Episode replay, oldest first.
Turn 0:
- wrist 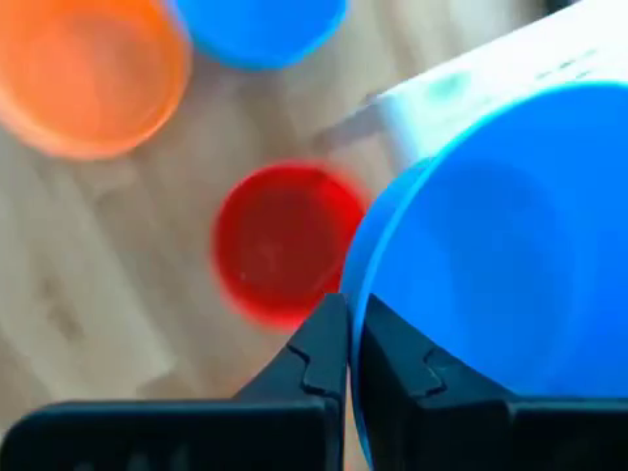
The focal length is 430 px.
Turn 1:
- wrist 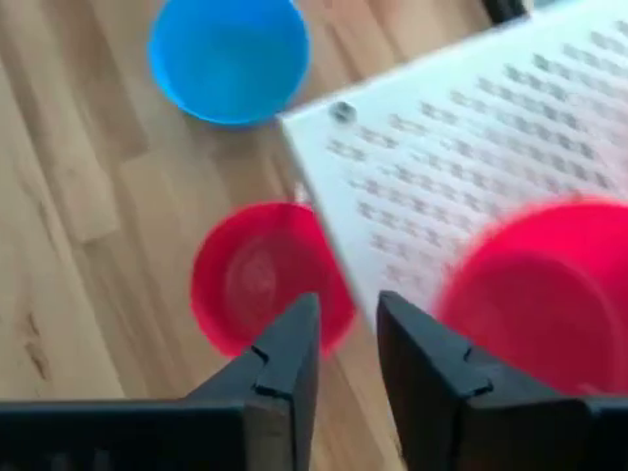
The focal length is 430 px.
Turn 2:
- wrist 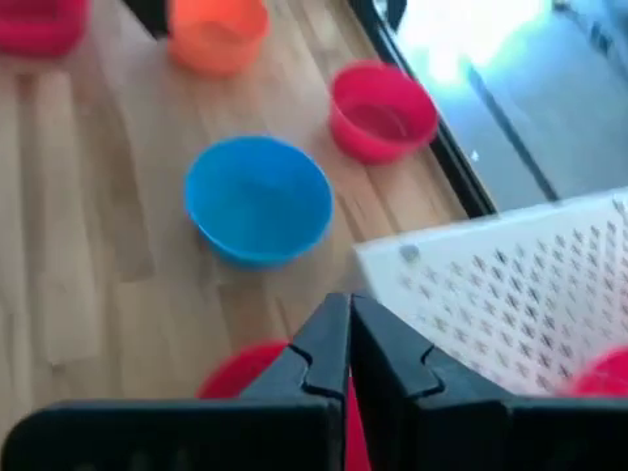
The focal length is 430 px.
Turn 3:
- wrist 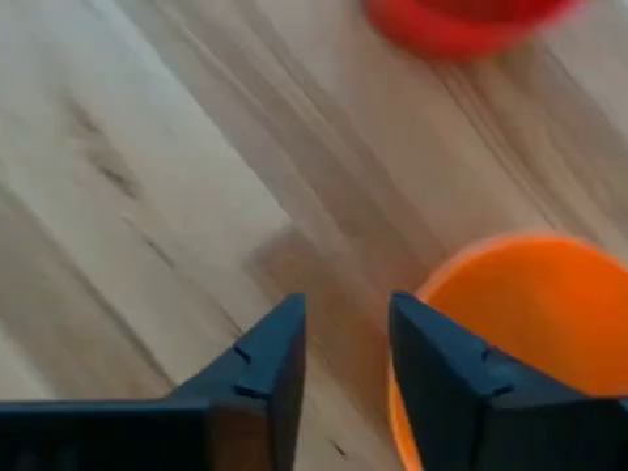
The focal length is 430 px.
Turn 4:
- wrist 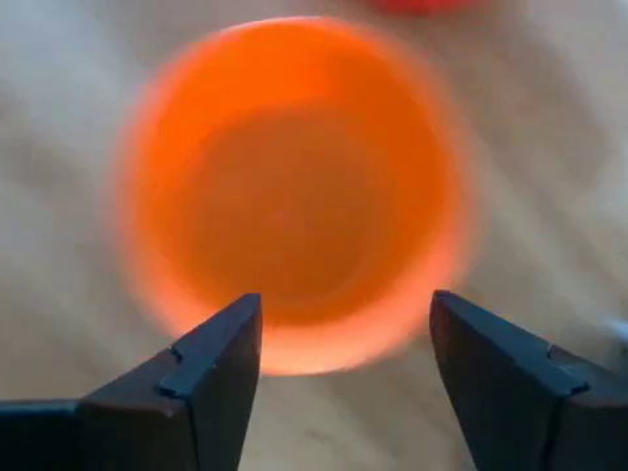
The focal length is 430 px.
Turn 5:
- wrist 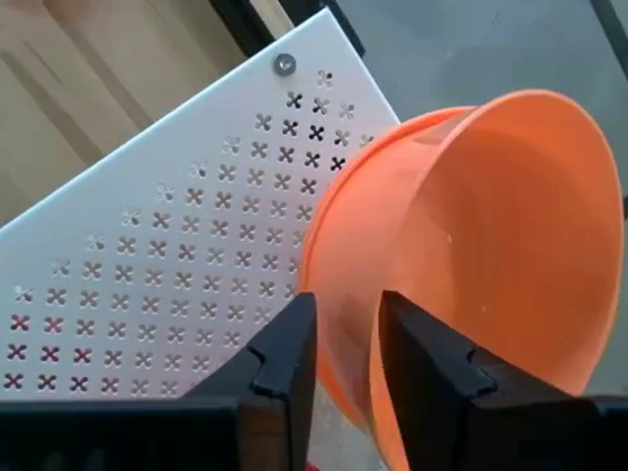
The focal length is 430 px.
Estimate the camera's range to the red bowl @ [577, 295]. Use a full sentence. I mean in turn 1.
The red bowl @ [577, 295] has a depth from the camera of 18.2 centimeters.
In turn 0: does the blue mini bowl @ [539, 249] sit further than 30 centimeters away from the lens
No.
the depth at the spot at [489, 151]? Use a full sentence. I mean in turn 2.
Relative to the camera, the spot at [489, 151] sits at a depth of 190.8 centimeters.
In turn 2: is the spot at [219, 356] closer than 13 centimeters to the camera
No.
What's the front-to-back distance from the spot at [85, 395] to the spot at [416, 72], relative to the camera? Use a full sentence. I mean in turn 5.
Measured from the camera, the spot at [416, 72] sits behind the spot at [85, 395] by 108.8 centimeters.
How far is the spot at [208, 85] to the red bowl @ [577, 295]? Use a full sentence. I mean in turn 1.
Between the spot at [208, 85] and the red bowl @ [577, 295], the distance is 30.4 centimeters.
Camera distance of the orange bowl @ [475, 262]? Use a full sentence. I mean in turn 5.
The z-distance from the camera to the orange bowl @ [475, 262] is 17.7 centimeters.
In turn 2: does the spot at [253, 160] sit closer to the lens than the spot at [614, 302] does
No.
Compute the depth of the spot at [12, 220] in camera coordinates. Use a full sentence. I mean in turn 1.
The estimated depth of the spot at [12, 220] from the camera is 33.1 centimeters.
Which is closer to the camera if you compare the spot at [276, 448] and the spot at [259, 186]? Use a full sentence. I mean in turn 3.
When the spot at [276, 448] and the spot at [259, 186] are compared by distance to the camera, the closer is the spot at [276, 448].
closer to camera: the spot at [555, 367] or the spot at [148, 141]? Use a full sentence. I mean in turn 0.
For the spot at [555, 367] versus the spot at [148, 141], closer to the camera is the spot at [555, 367].
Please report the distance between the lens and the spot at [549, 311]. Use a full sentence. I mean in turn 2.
The z-distance from the camera to the spot at [549, 311] is 22.4 centimeters.
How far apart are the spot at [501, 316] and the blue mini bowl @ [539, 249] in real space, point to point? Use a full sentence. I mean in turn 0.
The 3D distance between the spot at [501, 316] and the blue mini bowl @ [539, 249] comes to 2.6 centimeters.
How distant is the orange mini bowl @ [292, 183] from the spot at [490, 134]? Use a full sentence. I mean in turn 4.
The distance from the spot at [490, 134] to the orange mini bowl @ [292, 183] is 10.1 centimeters.
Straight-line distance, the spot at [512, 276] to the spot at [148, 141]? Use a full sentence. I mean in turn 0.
The spot at [148, 141] lies at a distance from the spot at [512, 276] of about 26.6 centimeters.
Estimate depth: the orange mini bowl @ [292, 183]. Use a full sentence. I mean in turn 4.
The distance from the camera to the orange mini bowl @ [292, 183] comes out to 18.3 centimeters.
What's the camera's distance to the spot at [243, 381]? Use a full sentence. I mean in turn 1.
The photo places the spot at [243, 381] at a depth of 6.1 centimeters.
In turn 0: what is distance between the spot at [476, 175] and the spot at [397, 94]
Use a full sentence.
The 3D distance between the spot at [476, 175] and the spot at [397, 94] comes to 7.9 centimeters.
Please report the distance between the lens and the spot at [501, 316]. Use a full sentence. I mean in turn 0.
Relative to the camera, the spot at [501, 316] sits at a depth of 14.2 centimeters.
